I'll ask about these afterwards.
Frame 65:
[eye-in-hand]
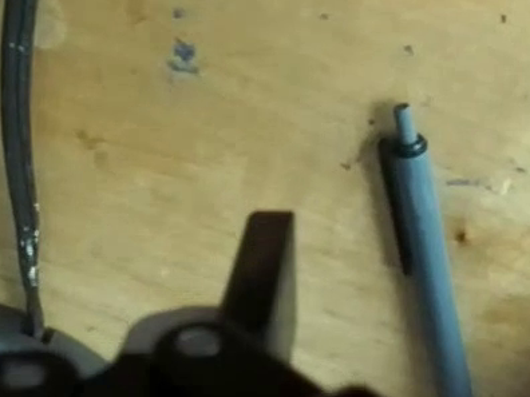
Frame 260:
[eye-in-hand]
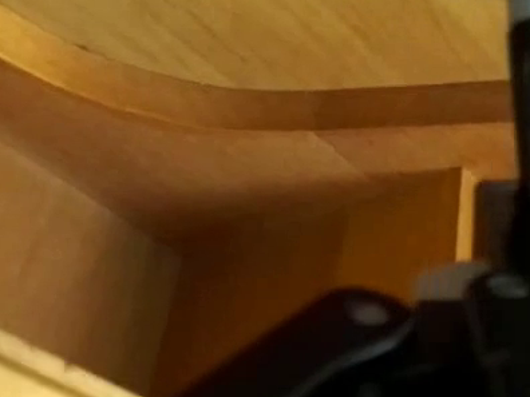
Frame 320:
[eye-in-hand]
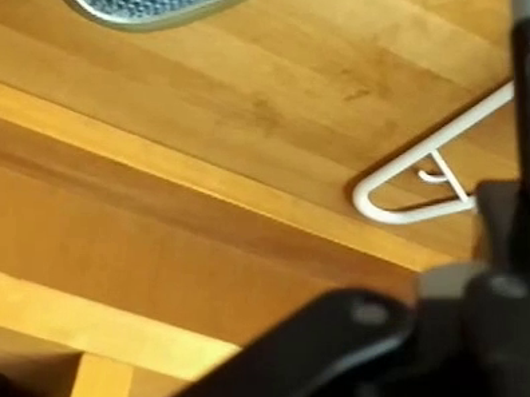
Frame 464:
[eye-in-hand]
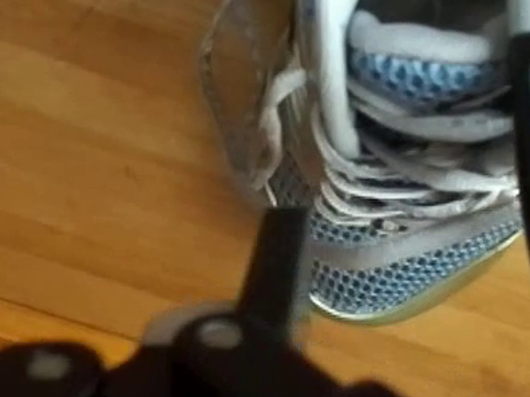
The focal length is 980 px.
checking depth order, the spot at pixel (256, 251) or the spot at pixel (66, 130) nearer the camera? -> spot at pixel (256, 251)
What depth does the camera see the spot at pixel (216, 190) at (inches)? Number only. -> 15.5
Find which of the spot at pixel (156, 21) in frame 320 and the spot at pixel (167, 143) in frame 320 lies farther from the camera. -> spot at pixel (167, 143) in frame 320
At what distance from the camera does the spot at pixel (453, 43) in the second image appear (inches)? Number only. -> 12.1
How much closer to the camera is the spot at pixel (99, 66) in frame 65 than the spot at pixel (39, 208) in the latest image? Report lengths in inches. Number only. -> 6.9
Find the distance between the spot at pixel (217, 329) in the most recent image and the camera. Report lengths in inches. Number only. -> 4.7
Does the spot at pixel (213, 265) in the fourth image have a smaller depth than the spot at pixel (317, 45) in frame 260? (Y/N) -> N
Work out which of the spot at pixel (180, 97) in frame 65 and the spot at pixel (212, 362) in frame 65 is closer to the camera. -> spot at pixel (212, 362) in frame 65
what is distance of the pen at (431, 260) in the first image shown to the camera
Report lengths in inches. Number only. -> 10.5
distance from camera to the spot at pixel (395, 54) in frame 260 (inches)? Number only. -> 12.5
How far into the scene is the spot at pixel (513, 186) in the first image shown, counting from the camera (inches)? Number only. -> 10.3
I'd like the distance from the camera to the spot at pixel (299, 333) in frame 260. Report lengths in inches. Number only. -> 4.6
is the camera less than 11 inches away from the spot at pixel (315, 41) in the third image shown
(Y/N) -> N
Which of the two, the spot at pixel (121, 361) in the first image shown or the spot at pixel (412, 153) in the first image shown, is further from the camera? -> spot at pixel (412, 153) in the first image shown
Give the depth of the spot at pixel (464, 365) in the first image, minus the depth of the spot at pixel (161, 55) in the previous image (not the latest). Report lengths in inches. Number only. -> -6.4
